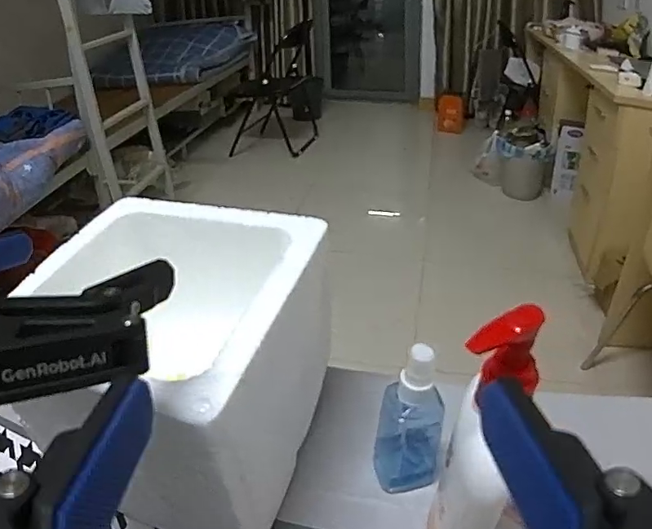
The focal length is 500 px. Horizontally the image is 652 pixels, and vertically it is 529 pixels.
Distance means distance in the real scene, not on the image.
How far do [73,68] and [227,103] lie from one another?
1820 mm

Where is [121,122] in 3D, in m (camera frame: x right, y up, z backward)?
(-0.851, 0.589, -1.910)

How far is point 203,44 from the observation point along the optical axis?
2.960 meters

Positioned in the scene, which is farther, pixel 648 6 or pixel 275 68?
pixel 275 68

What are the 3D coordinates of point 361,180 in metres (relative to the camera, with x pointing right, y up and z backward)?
(0.183, 0.426, -2.518)

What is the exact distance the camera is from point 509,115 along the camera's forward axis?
258.4cm

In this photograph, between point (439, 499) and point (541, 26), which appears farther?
point (541, 26)

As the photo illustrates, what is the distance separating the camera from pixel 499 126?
251.5 cm

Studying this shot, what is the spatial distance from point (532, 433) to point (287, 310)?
18.8cm

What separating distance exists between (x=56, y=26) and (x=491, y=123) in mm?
2851

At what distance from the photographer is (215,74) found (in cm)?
284.7

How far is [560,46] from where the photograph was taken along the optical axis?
6.884 ft

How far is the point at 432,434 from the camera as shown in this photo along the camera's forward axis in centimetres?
30.0

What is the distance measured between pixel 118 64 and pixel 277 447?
3082mm

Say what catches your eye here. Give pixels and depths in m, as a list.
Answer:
- blue-liquid bottle (409,422): 0.294 m
- white spray bottle (468,475): 0.214 m

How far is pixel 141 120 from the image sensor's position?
1985mm

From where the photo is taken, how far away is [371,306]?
5.529ft

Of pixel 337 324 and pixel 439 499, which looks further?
pixel 337 324
